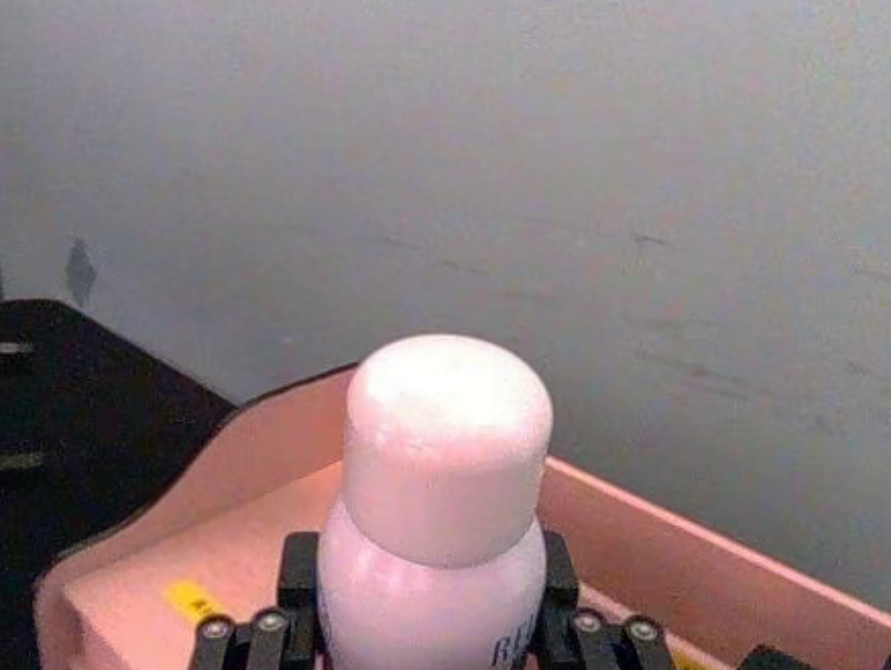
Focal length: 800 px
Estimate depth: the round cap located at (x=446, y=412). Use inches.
Roughly 4.7 in.
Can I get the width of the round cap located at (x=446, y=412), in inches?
Looks like 1.2 in.
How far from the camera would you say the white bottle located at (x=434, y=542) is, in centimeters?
It's 12.3 cm away.
